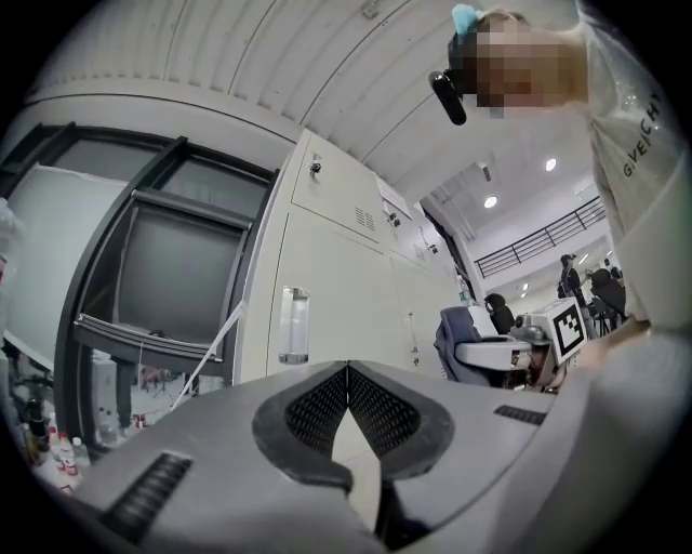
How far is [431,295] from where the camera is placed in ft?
1.776

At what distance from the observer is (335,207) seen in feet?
1.276

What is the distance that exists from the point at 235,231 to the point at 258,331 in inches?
41.99

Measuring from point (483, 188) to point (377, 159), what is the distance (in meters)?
4.751

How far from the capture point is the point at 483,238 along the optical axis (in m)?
4.971

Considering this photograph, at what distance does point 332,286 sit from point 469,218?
674.2 cm

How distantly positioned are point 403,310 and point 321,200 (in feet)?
1.108

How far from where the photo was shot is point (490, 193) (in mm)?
3895

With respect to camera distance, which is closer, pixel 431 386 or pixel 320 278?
pixel 431 386

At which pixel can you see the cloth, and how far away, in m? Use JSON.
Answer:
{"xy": [453, 331], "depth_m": 0.194}

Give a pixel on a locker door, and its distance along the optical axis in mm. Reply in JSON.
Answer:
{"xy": [335, 271], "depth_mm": 308}

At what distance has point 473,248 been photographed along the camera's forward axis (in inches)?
206.45

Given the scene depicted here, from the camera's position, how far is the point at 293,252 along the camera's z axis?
0.266m

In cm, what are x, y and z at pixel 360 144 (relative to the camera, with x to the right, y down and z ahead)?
(13.0, -134.7, 138.0)

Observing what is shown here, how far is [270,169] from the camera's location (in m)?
1.262

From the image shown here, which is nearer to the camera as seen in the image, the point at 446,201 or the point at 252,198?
the point at 252,198

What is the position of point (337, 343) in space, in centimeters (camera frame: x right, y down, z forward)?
(-1.6, 10.6, 25.1)

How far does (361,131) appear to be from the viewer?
1.260 metres

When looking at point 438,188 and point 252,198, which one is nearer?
point 252,198
